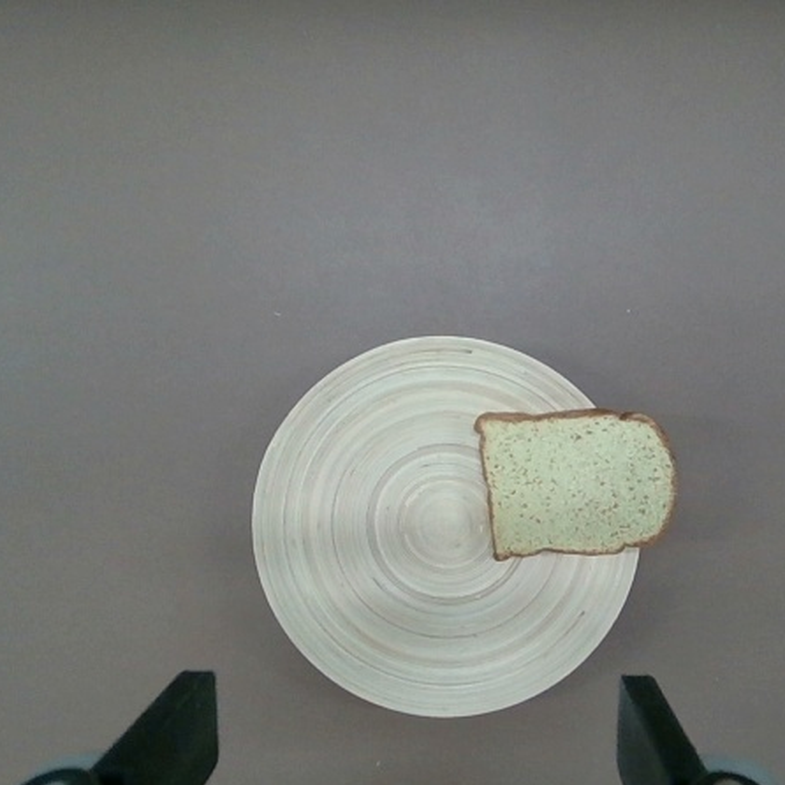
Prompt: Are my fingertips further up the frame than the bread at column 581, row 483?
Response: no

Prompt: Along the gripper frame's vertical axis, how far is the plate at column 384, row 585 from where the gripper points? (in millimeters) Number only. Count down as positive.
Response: +97

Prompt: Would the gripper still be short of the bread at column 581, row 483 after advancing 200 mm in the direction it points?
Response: yes

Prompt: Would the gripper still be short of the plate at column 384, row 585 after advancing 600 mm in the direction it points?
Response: no

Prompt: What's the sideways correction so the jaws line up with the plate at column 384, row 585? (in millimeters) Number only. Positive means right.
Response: -54

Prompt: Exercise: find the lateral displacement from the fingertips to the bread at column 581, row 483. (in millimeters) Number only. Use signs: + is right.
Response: +97

